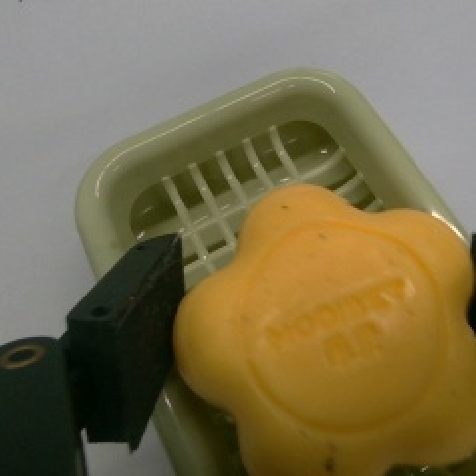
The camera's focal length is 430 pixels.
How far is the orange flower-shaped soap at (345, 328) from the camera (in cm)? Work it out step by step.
Real size ≈ 5.0 cm
Opposite edges: (178, 357), (465, 309)
Size in the image = √((465 − 178)² + (357 − 309)²) = 291 px
Distance = focal length × real size / size in the image = 430 × 5.0 / 291 = 7.4 cm
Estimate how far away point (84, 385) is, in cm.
6.6
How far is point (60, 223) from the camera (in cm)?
14.1
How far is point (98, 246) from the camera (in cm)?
10.5
